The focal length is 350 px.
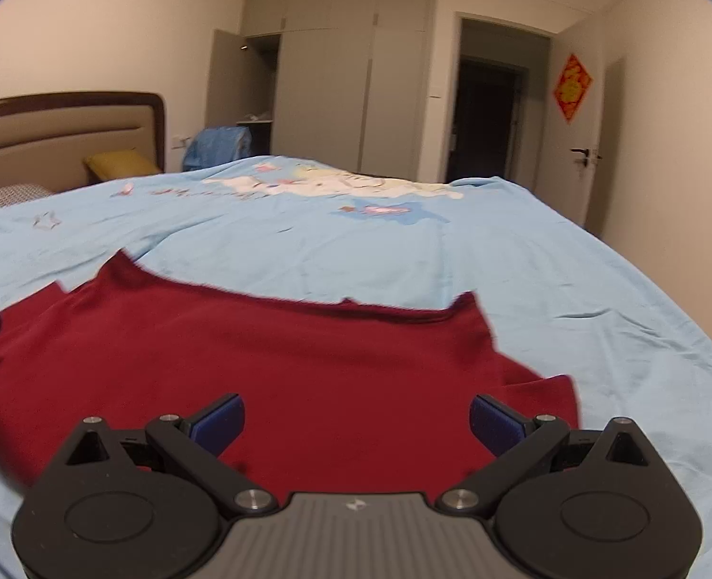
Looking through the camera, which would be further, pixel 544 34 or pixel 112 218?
pixel 544 34

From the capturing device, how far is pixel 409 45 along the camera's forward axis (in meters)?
2.363

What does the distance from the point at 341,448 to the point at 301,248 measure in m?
0.389

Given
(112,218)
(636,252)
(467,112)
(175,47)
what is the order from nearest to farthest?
(112,218) < (636,252) < (175,47) < (467,112)

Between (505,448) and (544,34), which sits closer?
(505,448)

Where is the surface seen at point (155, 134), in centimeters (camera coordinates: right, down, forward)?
(-129.8, -102.5, 186.8)

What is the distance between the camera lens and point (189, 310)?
293 mm

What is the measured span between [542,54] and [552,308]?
3.597 meters

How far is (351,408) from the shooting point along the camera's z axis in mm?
209

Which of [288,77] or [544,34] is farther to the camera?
[288,77]

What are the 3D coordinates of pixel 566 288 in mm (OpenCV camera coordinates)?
(306, -5, 450)

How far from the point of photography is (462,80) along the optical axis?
3.586 meters

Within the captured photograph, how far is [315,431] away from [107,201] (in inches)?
39.19

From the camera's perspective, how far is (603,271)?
520 mm

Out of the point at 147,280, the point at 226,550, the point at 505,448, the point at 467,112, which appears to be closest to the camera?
the point at 226,550

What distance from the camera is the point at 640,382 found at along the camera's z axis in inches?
10.14

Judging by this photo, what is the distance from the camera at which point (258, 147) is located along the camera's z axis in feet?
10.043

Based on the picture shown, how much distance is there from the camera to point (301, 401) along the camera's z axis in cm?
20.9

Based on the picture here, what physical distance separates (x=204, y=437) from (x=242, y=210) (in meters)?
0.740

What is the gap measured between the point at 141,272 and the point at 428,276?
350mm

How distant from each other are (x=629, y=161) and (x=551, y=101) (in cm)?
84.2

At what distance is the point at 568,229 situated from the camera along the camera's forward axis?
0.736m

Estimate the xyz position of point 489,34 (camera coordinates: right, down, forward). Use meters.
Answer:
(1.212, -2.370, 2.437)
